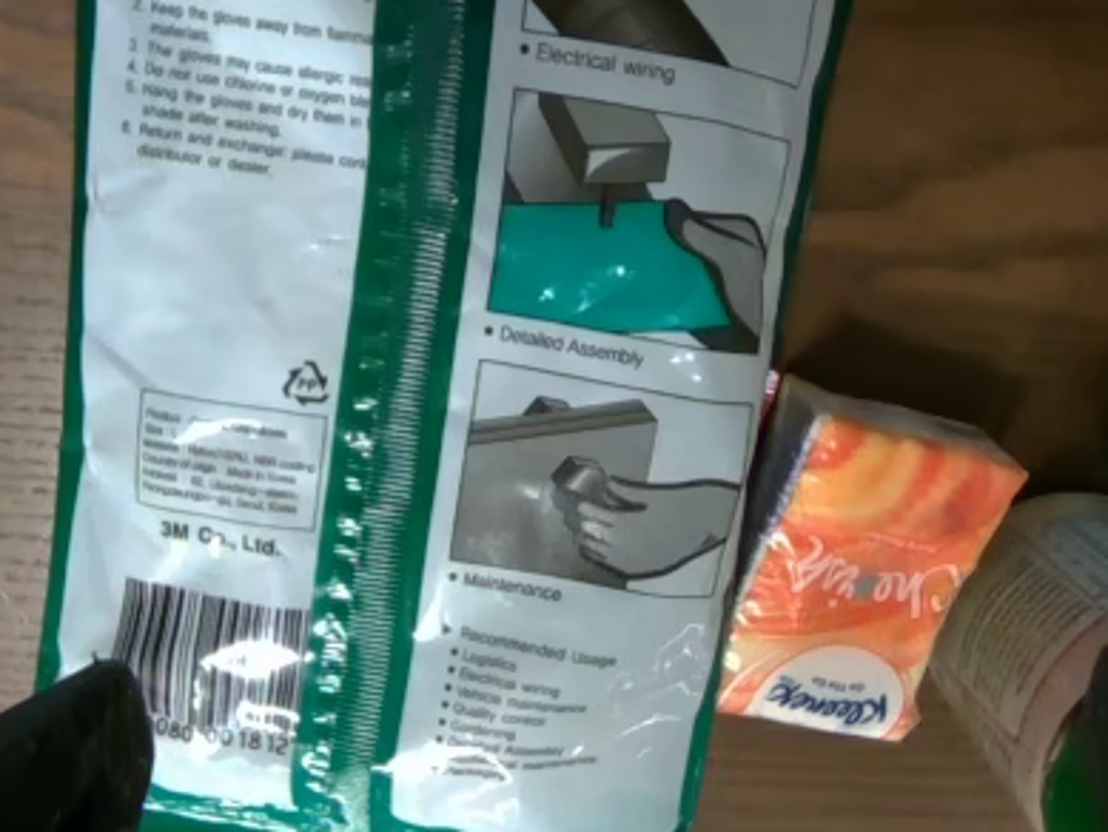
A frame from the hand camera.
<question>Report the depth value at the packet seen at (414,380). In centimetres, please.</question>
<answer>Depth: 17.0 centimeters.</answer>
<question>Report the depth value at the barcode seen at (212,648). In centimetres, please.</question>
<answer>Depth: 17.9 centimeters.</answer>
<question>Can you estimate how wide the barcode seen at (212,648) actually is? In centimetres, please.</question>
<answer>Just about 3.6 centimeters.</answer>
